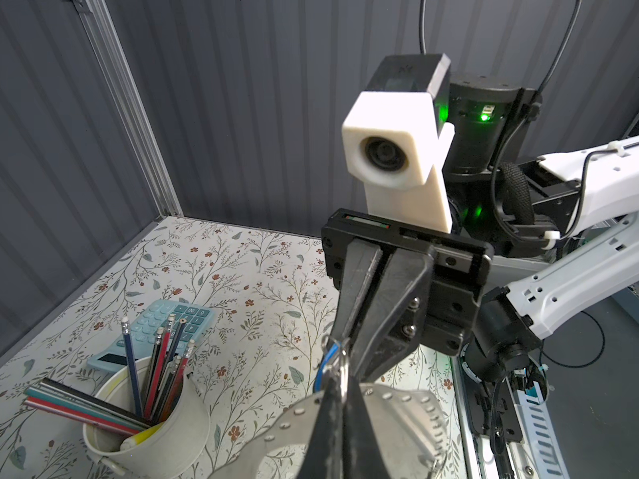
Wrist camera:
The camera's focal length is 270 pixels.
**Question:** Need depth of the spot at pixel (100, 99) from the camera. (Unit: centimeters) Round it. Say it as you would aloud.
**Answer:** Fifty-nine centimetres.

**Question:** Between the spot at pixel (359, 357) and the spot at pixel (352, 135), what's the distance in centimeters? Round it. Say it as you would aloud.
**Answer:** Nine centimetres.

**Question:** How far off is the spot at pixel (306, 361) from whoever took this picture in centimeters? Round it. Say it as you would aloud.
**Answer:** Forty-five centimetres.

